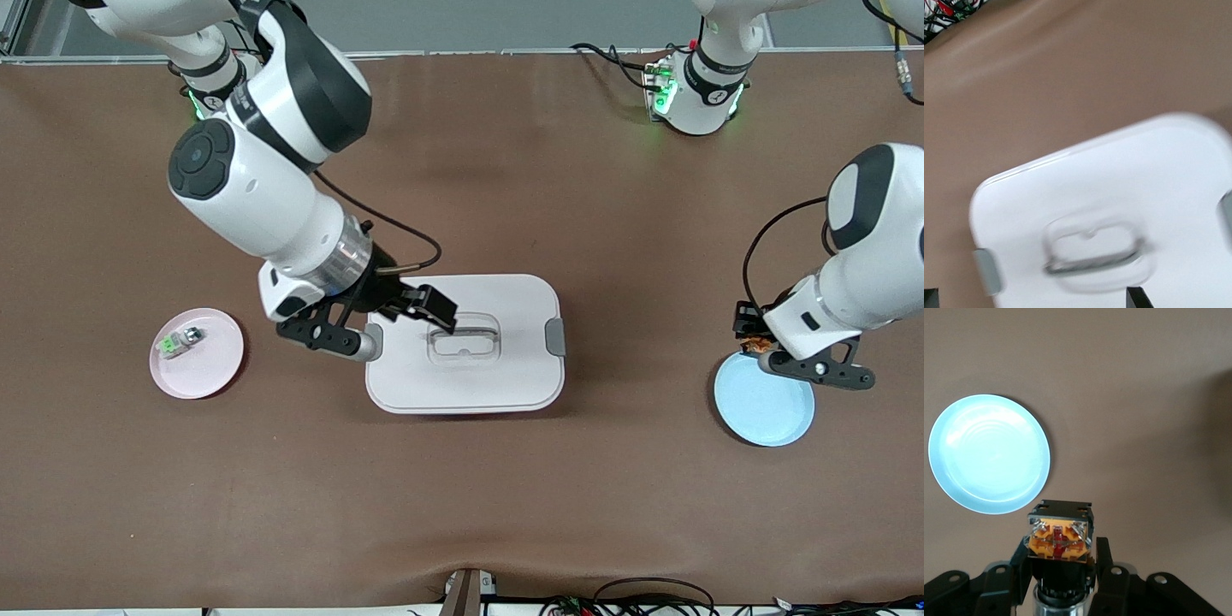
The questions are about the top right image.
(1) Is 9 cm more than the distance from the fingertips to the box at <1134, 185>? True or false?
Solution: False.
